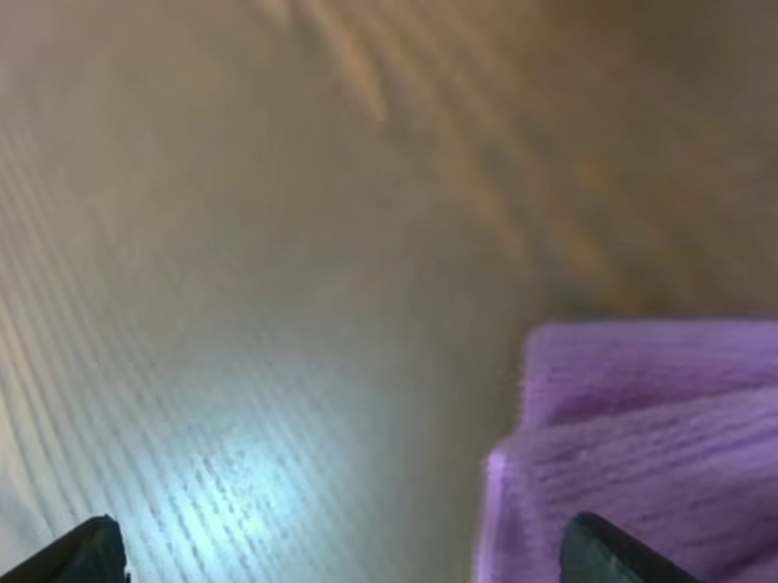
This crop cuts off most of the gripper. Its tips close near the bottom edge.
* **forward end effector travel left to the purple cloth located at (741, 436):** 2.0 in
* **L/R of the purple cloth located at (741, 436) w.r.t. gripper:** Right
